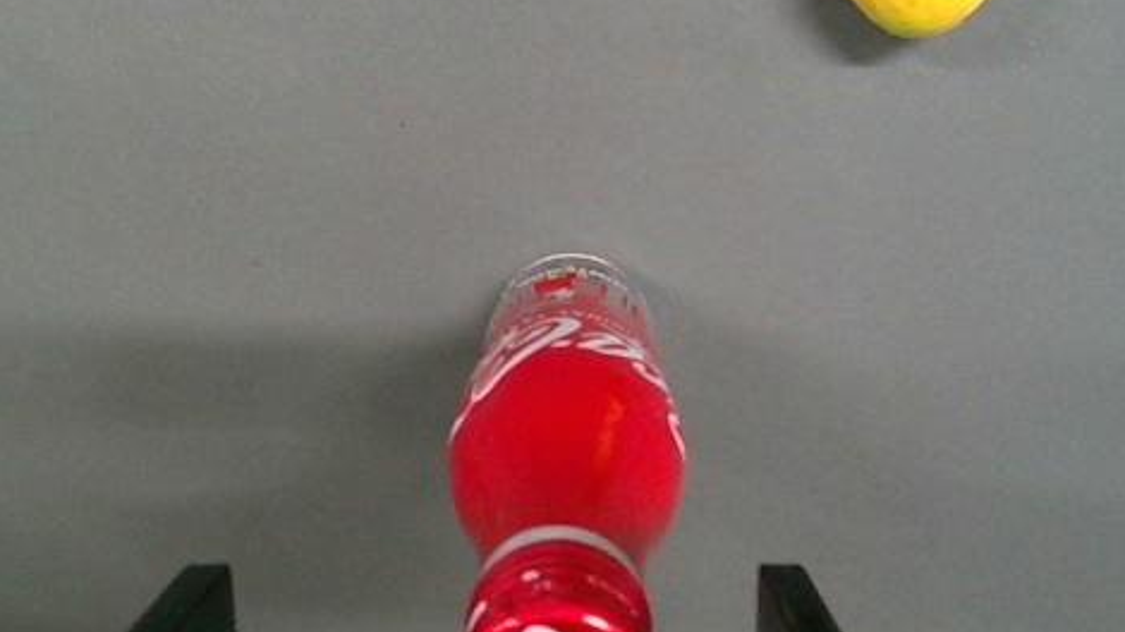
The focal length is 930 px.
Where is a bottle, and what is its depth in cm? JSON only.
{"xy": [566, 448], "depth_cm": 16.3}
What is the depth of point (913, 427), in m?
0.31
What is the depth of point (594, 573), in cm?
13.0
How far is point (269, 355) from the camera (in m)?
0.31
